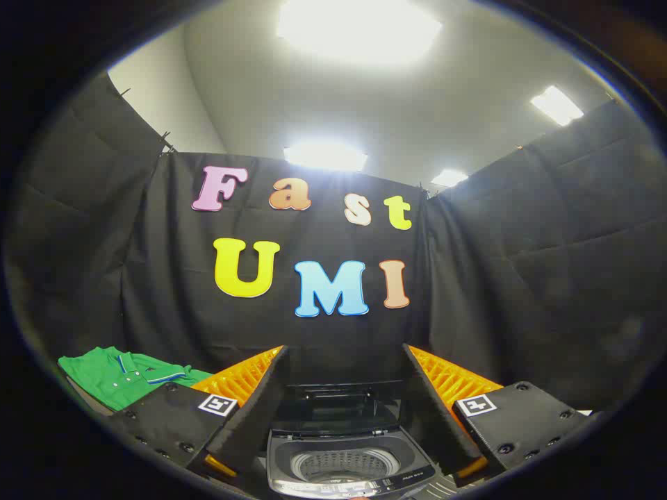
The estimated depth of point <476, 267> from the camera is 98.0 centimeters.
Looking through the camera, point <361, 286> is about 111.0 centimeters away.
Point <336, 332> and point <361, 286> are 29.2 centimeters apart.
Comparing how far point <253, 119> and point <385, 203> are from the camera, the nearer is point <385, 203>.
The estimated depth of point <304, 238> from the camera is 115.0 centimeters.
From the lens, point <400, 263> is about 123.5 centimeters away.
